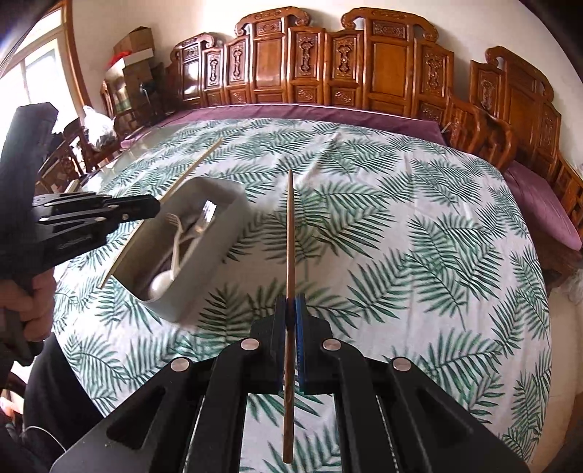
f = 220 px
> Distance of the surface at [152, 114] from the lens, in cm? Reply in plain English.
The depth of the surface at [152, 114] is 133.0 cm.
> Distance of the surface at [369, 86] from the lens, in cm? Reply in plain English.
The depth of the surface at [369, 86] is 91.0 cm.
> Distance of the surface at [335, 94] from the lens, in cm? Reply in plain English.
The depth of the surface at [335, 94] is 101.8 cm.
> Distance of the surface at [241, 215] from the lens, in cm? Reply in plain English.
The depth of the surface at [241, 215] is 30.4 cm.
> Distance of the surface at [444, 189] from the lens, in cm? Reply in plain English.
The depth of the surface at [444, 189] is 35.3 cm.
